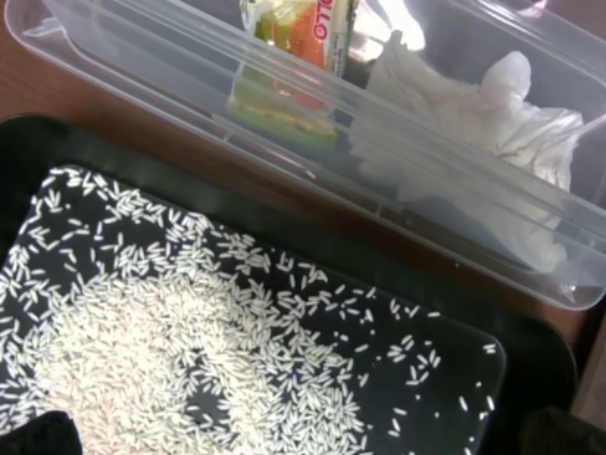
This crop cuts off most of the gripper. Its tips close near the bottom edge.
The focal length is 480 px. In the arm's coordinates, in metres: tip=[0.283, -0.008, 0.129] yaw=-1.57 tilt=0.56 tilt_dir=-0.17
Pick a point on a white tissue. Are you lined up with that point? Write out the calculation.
White tissue: at (481, 115)
Going straight down, the gripper lands at: (263, 363)
Offset right in the image ≈ 0.093 m
Offset up in the image ≈ 0.114 m
Image right, in the arm's axes = (cos(yaw), sin(yaw)) = (cos(-1.57), sin(-1.57)) = (0.001, -1.000)
Image up, in the arm's axes = (-sin(yaw), cos(yaw)) = (1.000, 0.001)
Move = offset right × image right + offset up × image up = 0.093 × (0.001, -1.000) + 0.114 × (1.000, 0.001) = (0.114, -0.093) m
New position = tip + move = (0.283, -0.008) + (0.114, -0.093) = (0.397, -0.101) m
Distance to move = √(0.114² + (-0.093)²) = 0.147 m
Lined up (within 0.02 m)? 0.147 ≥ 0.02, so no
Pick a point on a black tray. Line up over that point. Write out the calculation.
Black tray: at (31, 145)
Going straight down, the gripper lands at: (263, 363)
Offset right in the image ≈ -0.106 m
Offset up in the image ≈ 0.097 m
Image right, in the arm's axes = (cos(yaw), sin(yaw)) = (cos(-1.57), sin(-1.57)) = (0.001, -1.000)
Image up, in the arm's axes = (-sin(yaw), cos(yaw)) = (1.000, 0.001)
Move = offset right × image right + offset up × image up = -0.106 × (0.001, -1.000) + 0.097 × (1.000, 0.001) = (0.097, 0.106) m
New position = tip + move = (0.283, -0.008) + (0.097, 0.106) = (0.380, 0.098) m
Distance to move = √(0.097² + 0.106²) = 0.144 m
Lined up before moving (within 0.02 m)? 0.144 ≥ 0.02, so no
